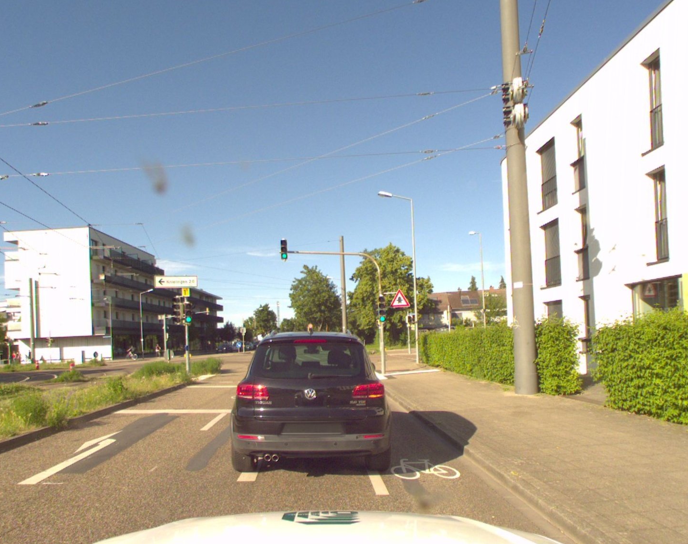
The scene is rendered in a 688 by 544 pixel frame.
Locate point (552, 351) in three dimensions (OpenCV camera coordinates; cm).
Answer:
(463, 181, 1065)

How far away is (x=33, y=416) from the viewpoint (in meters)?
7.37

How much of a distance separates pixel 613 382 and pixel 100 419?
378 inches

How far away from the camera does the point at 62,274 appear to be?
55.2 meters

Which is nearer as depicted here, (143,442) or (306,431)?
(306,431)

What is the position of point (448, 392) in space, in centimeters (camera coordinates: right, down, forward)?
(259, 304, 1172)

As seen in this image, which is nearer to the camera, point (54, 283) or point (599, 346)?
point (599, 346)

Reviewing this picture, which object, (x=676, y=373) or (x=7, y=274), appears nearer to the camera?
(x=676, y=373)

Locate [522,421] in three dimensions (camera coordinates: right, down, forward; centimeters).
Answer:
(289, 241, 753)

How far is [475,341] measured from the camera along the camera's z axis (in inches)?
586

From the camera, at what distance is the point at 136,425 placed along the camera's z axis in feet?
26.4

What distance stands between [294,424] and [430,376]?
42.4ft

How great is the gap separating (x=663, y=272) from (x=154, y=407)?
12.9 m

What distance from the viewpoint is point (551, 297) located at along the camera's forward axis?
17.5m

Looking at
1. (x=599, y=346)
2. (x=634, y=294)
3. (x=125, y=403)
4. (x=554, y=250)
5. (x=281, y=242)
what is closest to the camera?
(x=599, y=346)

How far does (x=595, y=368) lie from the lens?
8.68 m

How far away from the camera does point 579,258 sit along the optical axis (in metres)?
15.9

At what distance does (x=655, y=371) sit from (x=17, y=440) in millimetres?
9768

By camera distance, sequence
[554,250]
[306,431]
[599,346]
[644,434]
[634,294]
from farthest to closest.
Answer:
[554,250] > [634,294] > [599,346] > [644,434] > [306,431]

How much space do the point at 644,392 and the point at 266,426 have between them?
6387mm

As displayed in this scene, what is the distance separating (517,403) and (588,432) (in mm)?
2883

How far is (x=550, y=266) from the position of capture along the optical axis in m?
18.0

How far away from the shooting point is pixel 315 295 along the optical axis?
67918mm
